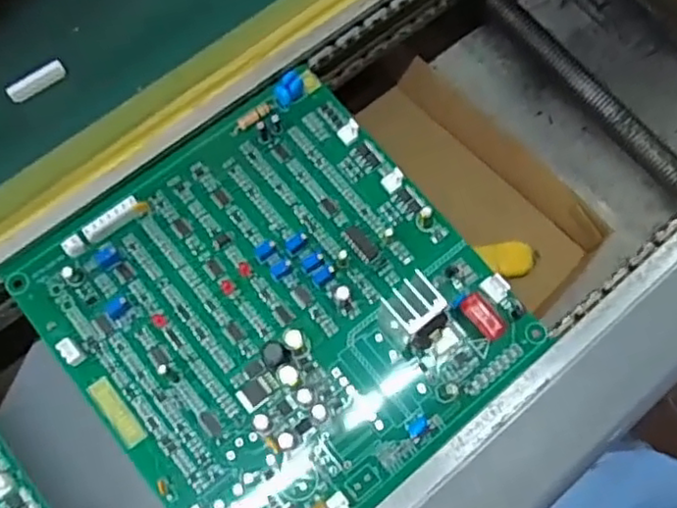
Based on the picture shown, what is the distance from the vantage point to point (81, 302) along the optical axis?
301 mm

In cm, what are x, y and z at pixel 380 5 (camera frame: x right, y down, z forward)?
(2.3, -13.4, 35.5)

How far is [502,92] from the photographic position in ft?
1.49

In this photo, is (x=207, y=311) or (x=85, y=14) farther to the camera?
(x=85, y=14)

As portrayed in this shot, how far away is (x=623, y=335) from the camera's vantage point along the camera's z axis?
0.28 metres

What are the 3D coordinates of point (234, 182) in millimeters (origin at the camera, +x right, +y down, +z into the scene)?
(-50, -34, 319)

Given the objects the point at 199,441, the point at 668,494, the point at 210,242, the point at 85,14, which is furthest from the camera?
the point at 668,494

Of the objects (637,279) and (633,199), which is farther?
(633,199)

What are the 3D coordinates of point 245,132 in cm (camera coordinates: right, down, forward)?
(-4.6, -6.0, 32.7)

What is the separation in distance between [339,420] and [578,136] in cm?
27.9

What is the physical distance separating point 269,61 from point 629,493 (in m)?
0.35

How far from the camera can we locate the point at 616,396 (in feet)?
0.89

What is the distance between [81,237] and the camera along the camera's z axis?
307 millimetres

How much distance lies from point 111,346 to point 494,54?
32.9cm

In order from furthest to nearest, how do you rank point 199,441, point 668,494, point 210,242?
point 668,494 > point 210,242 > point 199,441

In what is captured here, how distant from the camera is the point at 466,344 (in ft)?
0.96

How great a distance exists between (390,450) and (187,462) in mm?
87

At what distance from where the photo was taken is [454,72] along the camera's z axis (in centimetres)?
45.6

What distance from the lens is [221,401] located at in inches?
11.24

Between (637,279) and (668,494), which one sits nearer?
(637,279)

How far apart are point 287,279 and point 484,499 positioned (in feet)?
0.42

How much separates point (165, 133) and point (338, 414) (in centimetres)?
15.8

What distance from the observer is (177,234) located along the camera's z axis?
0.31m
